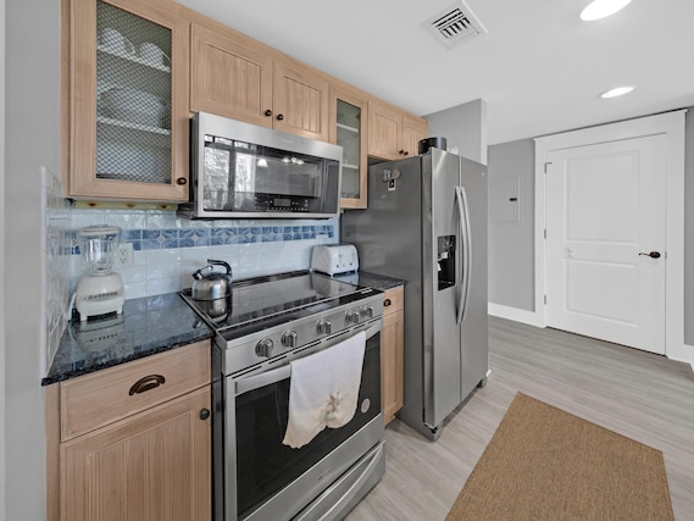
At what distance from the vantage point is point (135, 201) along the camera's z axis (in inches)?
52.5

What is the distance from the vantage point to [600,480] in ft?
5.17

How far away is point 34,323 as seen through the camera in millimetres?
705

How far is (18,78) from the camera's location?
0.59m

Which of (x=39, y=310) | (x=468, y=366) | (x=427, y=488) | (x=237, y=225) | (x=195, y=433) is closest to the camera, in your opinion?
(x=39, y=310)

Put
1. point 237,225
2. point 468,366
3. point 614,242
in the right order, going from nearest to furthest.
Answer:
point 237,225, point 468,366, point 614,242

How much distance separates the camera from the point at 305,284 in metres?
1.83

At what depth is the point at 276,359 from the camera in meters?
1.17

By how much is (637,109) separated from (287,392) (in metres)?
3.94

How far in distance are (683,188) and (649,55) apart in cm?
172

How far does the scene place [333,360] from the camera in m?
1.33

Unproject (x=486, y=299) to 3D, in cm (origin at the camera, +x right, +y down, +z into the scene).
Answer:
(115, 32, 242)

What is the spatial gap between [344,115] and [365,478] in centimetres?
223

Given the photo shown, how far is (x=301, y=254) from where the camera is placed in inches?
87.6

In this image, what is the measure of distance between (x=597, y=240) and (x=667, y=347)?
4.01ft

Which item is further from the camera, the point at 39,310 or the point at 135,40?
the point at 135,40

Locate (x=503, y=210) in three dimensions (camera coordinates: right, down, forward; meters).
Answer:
(2.16, -0.69, 4.04)

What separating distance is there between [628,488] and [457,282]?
1341mm

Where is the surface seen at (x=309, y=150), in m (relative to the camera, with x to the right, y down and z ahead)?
(-0.22, -0.65, 1.71)

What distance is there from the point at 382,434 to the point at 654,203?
357cm

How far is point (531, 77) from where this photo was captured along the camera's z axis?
2140 mm

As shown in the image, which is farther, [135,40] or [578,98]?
[578,98]
